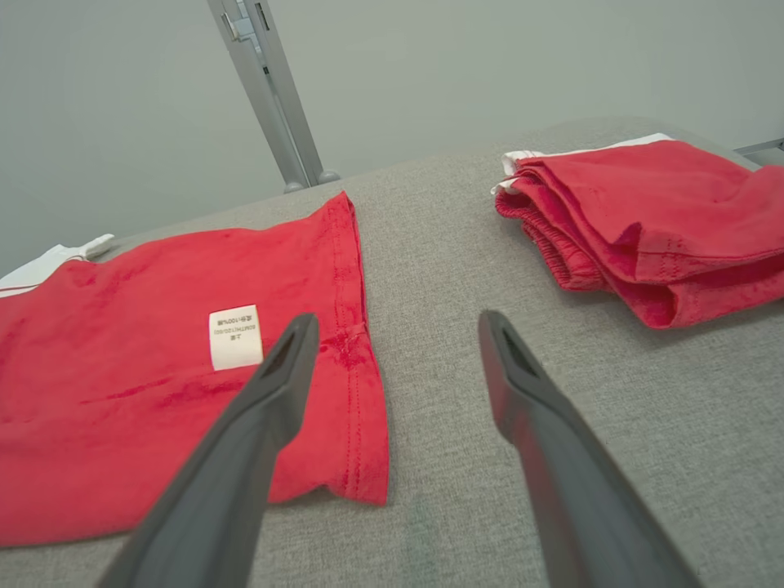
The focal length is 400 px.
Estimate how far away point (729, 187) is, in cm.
24.9
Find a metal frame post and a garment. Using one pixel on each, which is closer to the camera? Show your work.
Metal frame post: at (270, 90), depth ~ 60.3 cm
Garment: at (107, 367), depth ~ 24.5 cm
Comparison: 24.5 < 60.3
Closer to the camera: garment
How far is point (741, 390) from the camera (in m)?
0.175
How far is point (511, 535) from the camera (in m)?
0.154
